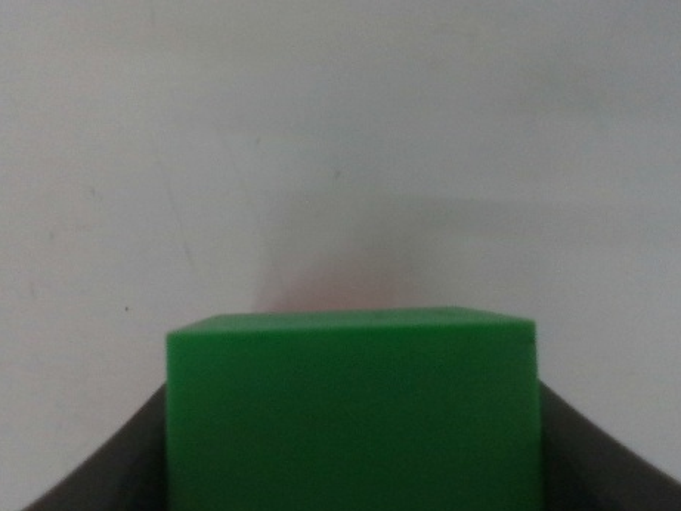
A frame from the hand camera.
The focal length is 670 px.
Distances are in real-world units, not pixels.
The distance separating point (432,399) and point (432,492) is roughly 0.5 inches.
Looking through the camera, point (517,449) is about 3.9 inches away.
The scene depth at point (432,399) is 3.8 inches.
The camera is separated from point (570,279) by 8.9 inches.
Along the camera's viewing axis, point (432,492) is 3.8 inches out.
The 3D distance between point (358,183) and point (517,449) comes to 5.5 inches.
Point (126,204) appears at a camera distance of 8.7 inches.
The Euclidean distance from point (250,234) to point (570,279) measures 4.3 inches.
